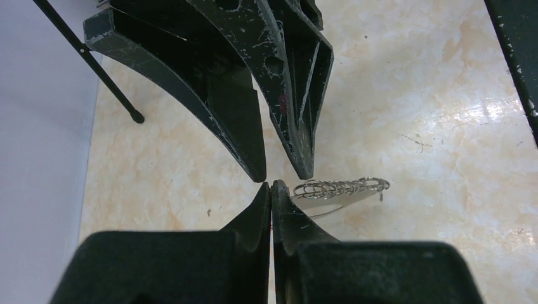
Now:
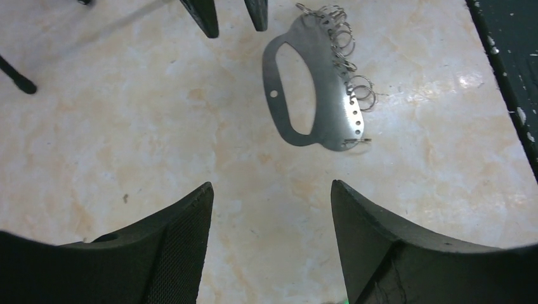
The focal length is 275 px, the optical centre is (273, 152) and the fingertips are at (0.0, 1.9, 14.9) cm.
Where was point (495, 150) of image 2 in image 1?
[531, 203]
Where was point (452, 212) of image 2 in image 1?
[486, 253]
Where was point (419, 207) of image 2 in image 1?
[456, 245]
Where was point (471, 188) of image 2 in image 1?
[505, 234]
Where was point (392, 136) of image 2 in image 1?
[434, 182]
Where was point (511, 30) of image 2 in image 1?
out of view
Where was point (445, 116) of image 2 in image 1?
[483, 168]
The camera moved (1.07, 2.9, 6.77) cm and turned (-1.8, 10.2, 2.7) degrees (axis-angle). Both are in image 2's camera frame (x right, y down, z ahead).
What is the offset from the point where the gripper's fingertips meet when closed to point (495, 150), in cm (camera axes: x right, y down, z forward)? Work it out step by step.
In image 1: (531, 203)
Lens distortion: small
Without the rotation = (531, 203) rotated by (1.8, -10.2, -2.7) degrees = (452, 179)
Shift in x = 452 − 495 = -43 px
Pixels from centre = 452 − 273 = 179 px
Depth = (focal length × move right − pixels from centre × move ahead) ÷ shift = (275 × 1.07 − 179 × 6.77) ÷ (-43) = (294.25 − 1211.83) ÷ (-43) = -917.58 ÷ (-43) = 21.3 cm
Right of the camera ≈ 17.5 cm
Down from the camera ≈ -0.1 cm
Offset = (right, down, depth) − fingertips = (17.5, -0.1, 21.3) − (0.0, 1.9, 14.9) = (17.5, -2.0, 6.4) cm
Would closing now pinch that exact spot? no
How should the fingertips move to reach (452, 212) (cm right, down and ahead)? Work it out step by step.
In image 1: (486, 253)
Lens distortion: small
Without the rotation = (486, 253) rotated by (1.8, -10.2, -2.7) degrees = (419, 225)
Shift in x = 419 − 452 = -33 px
Pixels from centre = 419 − 273 = 146 px
Depth = (focal length × move right − pixels from centre × move ahead) ÷ shift = (275 × 1.07 − 146 × 6.77) ÷ (-33) = (294.25 − 988.42) ÷ (-33) = -694.17 ÷ (-33) = 21.0 cm
Right of the camera ≈ 13.9 cm
Down from the camera ≈ 4.7 cm
Offset = (right, down, depth) − fingertips = (13.9, 4.7, 21.0) − (0.0, 1.9, 14.9) = (13.9, 2.8, 6.1) cm
Would closing now pinch that exact spot? no
